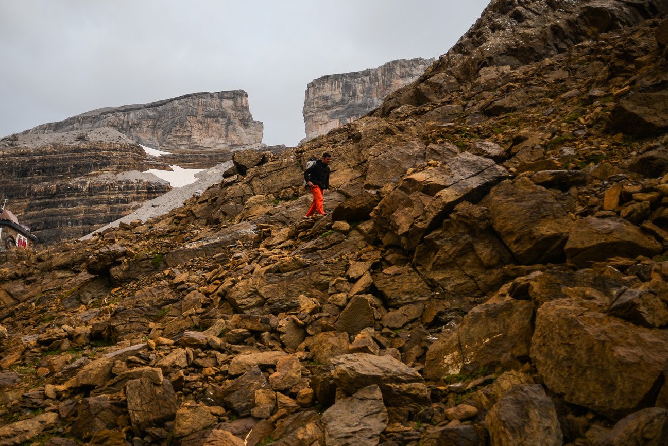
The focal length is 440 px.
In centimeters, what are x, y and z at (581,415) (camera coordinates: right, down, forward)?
(243, 194, 481)

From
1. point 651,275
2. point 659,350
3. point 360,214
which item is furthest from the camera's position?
point 360,214

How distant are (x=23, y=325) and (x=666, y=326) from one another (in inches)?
642

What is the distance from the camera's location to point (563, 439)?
4540 mm

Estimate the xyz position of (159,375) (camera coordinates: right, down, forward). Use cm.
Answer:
(-291, 254, 691)

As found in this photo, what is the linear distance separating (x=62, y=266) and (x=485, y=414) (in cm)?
1980

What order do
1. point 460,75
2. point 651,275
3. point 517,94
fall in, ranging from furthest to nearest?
point 460,75
point 517,94
point 651,275

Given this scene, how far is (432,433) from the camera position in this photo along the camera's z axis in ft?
16.9

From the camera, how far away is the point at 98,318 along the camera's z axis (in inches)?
456

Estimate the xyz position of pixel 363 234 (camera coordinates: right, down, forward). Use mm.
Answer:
(634, 299, 11045)

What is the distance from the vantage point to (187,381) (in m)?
7.26

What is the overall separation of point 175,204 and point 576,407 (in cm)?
5554

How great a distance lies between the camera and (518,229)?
8302mm

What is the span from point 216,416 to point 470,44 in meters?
28.7

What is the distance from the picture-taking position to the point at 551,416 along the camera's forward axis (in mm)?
4584

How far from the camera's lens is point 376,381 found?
19.3 feet

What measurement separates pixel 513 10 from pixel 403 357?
28.0 metres

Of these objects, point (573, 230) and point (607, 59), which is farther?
point (607, 59)

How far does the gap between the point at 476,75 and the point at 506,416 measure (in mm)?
23600

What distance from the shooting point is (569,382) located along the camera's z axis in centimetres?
508

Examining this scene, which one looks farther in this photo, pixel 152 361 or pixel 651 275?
pixel 152 361

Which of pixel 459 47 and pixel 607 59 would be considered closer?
pixel 607 59

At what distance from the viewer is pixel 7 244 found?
4987 centimetres
